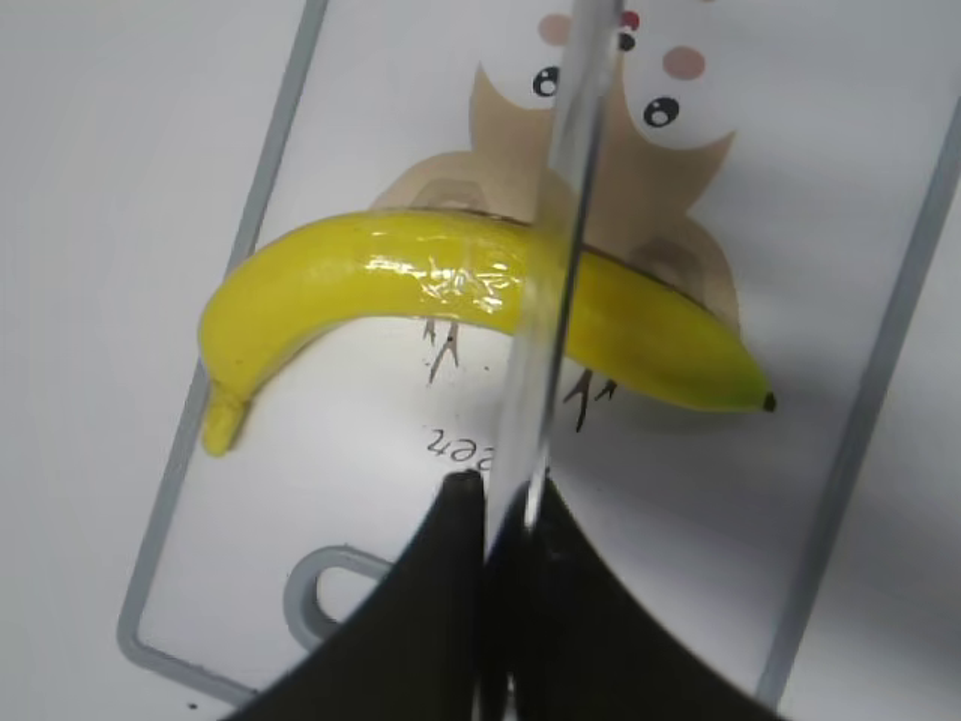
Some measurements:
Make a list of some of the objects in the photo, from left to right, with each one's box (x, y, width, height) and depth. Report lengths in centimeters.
white cutting board: [140, 0, 821, 691]; 23.8 cm
yellow banana: [200, 210, 573, 245]; 21.6 cm

